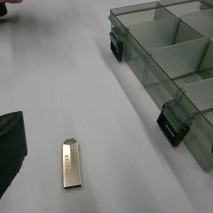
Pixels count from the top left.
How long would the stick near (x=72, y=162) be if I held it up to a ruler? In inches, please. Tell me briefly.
About 1.5 in, I think.

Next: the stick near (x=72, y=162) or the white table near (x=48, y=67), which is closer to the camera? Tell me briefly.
I'd say the stick.

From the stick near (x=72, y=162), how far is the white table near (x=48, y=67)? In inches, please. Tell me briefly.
My estimate is 5.1 in.

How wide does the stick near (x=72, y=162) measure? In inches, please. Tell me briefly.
Something like 0.5 in.

